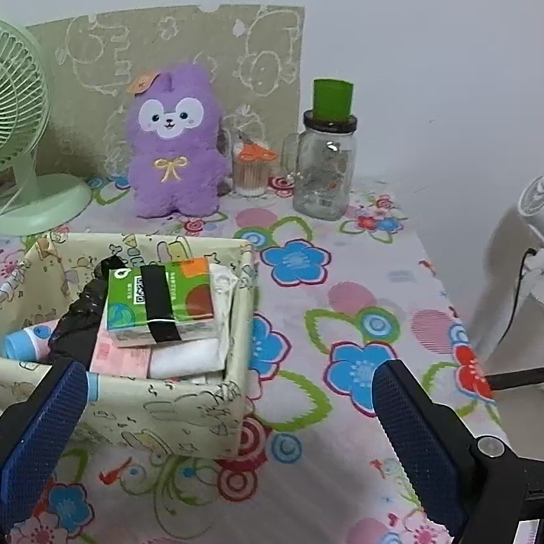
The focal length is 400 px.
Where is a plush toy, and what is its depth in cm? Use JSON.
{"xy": [174, 151], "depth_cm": 51.0}
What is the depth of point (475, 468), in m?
0.063
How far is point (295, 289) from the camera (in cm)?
42.4
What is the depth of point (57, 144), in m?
0.633
